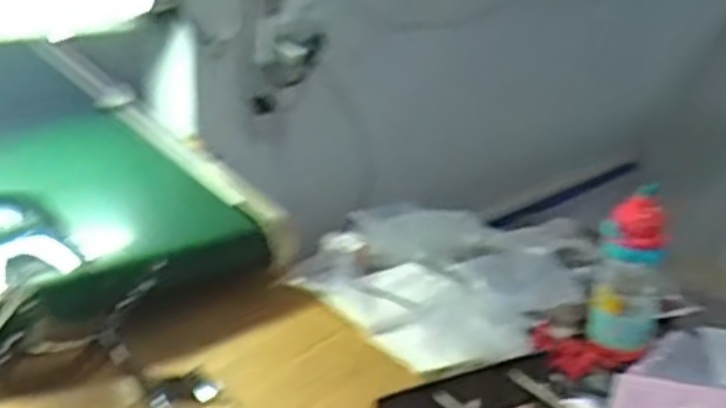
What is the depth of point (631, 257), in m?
1.078
